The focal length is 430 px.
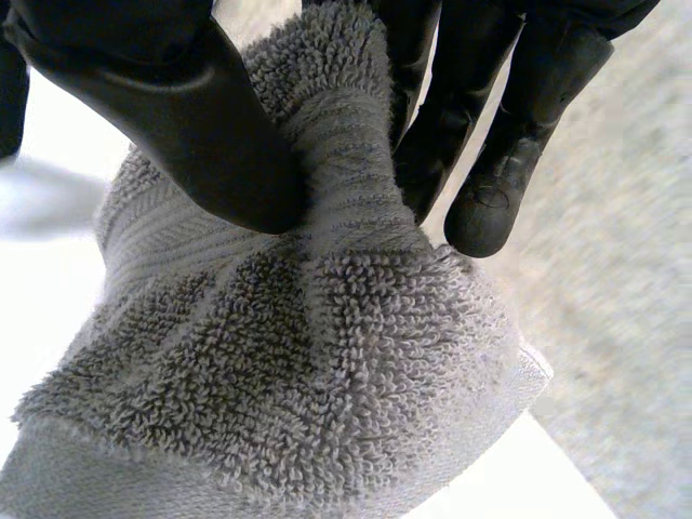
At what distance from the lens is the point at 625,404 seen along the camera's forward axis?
627mm

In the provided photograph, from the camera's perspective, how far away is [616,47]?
0.583 metres

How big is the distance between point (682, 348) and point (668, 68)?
38.1 cm

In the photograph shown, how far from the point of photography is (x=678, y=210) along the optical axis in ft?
1.876

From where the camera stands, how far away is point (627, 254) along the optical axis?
0.605m

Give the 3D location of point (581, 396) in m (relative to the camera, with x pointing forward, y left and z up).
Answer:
(0.654, -0.370, -0.217)

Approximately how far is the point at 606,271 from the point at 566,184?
0.463ft

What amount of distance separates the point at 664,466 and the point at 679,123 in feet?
1.592

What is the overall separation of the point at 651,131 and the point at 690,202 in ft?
0.357

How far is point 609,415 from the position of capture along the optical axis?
63.9 centimetres

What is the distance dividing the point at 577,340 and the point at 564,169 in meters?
0.260

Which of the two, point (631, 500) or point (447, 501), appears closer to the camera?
point (447, 501)

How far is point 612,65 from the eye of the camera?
1.927 ft

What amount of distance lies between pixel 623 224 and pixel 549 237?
0.097m

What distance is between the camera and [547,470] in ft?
1.974

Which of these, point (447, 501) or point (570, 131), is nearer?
point (447, 501)

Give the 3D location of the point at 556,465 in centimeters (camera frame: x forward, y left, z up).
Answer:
(63.5, -32.2, -31.5)

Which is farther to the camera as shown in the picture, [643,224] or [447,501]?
[643,224]

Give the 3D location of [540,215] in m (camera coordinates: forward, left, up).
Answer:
(0.653, -0.304, 0.062)

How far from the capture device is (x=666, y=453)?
61.1cm

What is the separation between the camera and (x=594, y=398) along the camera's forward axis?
64.7cm
